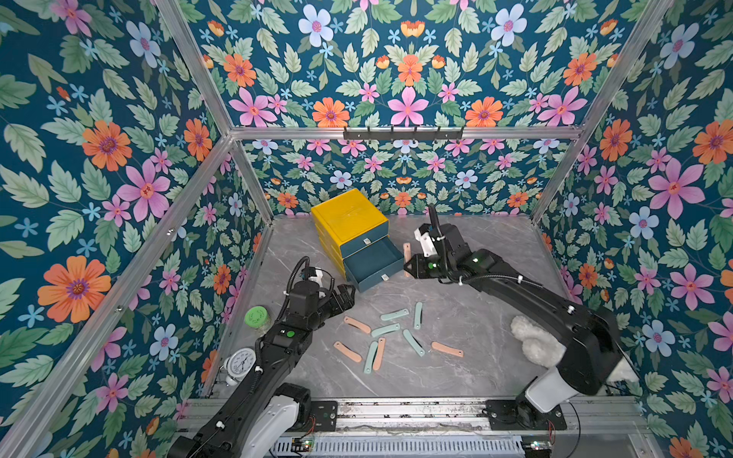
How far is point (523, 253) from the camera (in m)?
1.094
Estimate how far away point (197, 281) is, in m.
0.844
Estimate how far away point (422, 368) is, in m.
0.833
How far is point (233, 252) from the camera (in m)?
1.016
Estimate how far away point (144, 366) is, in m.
0.646
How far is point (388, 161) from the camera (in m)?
1.055
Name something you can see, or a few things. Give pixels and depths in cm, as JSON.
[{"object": "mint knife", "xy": [405, 312], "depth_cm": 94.0}, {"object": "teal top drawer", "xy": [360, 242], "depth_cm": 88.7}, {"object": "mint knife diagonal", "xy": [418, 348], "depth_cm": 86.6}, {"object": "black hook rail", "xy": [438, 135], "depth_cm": 93.1}]
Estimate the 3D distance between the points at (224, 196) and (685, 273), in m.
1.315
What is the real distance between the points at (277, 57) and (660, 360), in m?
1.296
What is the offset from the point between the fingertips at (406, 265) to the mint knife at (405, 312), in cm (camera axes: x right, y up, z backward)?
0.4, -16.7, -12.3
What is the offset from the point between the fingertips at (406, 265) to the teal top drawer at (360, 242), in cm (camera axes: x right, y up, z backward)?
-14.1, 6.9, -7.0
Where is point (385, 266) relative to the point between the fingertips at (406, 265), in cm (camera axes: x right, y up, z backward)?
-6.3, -0.8, -7.2
